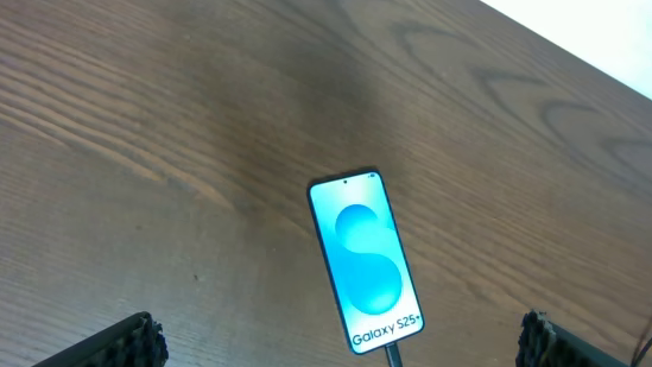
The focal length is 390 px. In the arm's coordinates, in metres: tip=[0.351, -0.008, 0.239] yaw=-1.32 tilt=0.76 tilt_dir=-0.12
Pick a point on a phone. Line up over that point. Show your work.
Phone: at (354, 217)
Where the gripper would land: (247, 311)
Offset right in the picture ~ 0.091 m
Offset up in the picture ~ 0.084 m
Picture right, in the arm's axes = (cos(yaw), sin(yaw)) = (cos(-1.32), sin(-1.32)) = (0.248, -0.969)
Picture up, in the arm's axes = (-sin(yaw), cos(yaw)) = (0.969, 0.248)
Move = offset right * picture right + offset up * picture up = 0.091 * (0.248, -0.969) + 0.084 * (0.969, 0.248) = (0.104, -0.067) m
Target = tip + move = (0.351, -0.008) + (0.104, -0.067) = (0.455, -0.075) m
Length of the move = sqrt(0.104**2 + (-0.067)**2) = 0.124 m
Lined up to begin with (within 0.02 m)? 0.124 >= 0.02, so no
